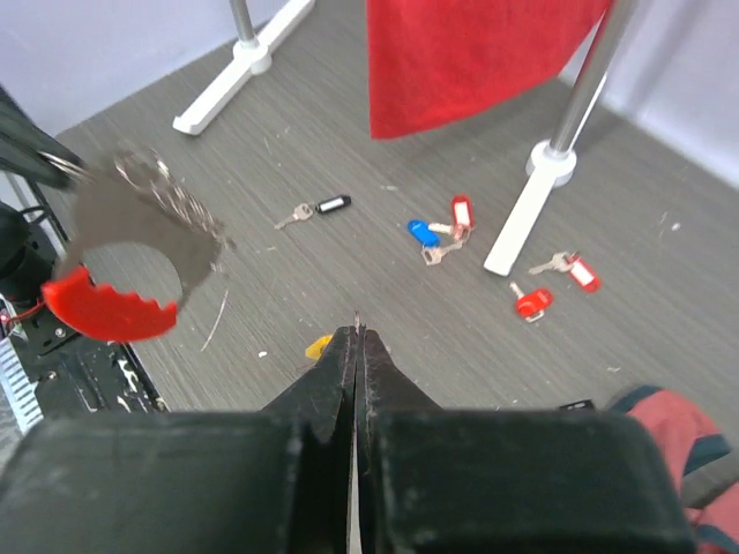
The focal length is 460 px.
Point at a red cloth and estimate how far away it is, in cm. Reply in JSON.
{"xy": [447, 58], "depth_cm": 42.3}
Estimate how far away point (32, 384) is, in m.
0.509
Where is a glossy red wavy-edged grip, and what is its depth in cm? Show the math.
Position in the image: (101, 312)
Edge pixels: (44, 285), (164, 332)
Span in pixels = sqrt((164 - 44)^2 + (332 - 285)^2) = 129 px
Actual span ≈ 6.2 cm
Distance = focal length * actual span / span in pixels = 460 * 6.2 / 129 = 22.1 cm
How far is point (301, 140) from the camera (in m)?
0.653
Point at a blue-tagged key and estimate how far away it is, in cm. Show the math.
Position in the image: (419, 230)
Edge pixels: (411, 221), (435, 246)
Span in pixels = sqrt((435 - 411)^2 + (246 - 221)^2) = 35 px
Actual span ≈ 4.5 cm
Distance = focal length * actual span / span in pixels = 460 * 4.5 / 35 = 59.1 cm
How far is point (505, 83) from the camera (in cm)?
48.4
